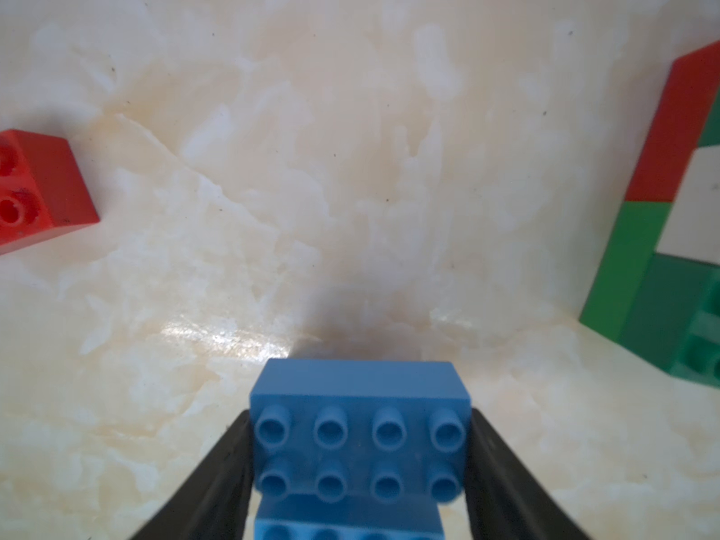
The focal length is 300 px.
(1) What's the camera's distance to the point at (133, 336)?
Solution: approx. 129 millimetres
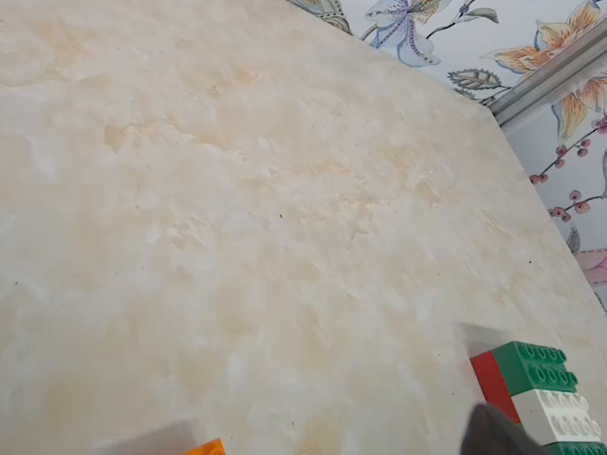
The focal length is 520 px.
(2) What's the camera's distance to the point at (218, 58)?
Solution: approx. 427 millimetres
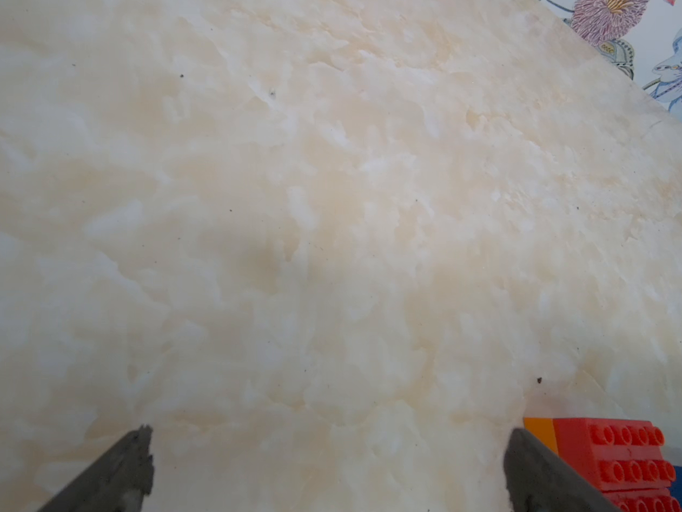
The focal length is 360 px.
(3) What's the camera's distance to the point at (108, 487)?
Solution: approx. 77 millimetres
